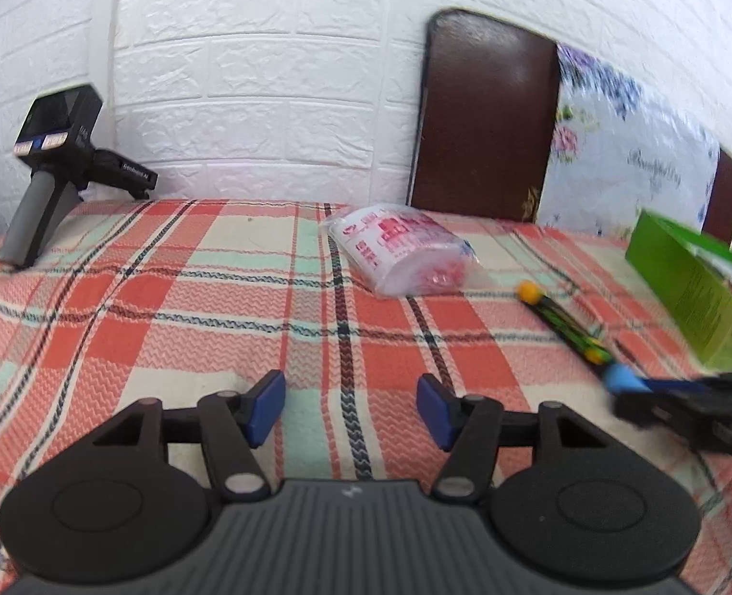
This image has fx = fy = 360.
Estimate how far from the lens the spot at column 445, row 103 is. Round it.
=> 0.35 meters.
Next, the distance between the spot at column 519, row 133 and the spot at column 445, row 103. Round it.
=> 0.10 meters.
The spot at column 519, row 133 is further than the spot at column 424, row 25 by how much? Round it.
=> 0.06 meters.
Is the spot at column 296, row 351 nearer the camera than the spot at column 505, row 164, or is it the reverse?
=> The spot at column 296, row 351.
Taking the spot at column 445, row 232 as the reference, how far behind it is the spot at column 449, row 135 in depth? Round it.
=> 0.13 meters.
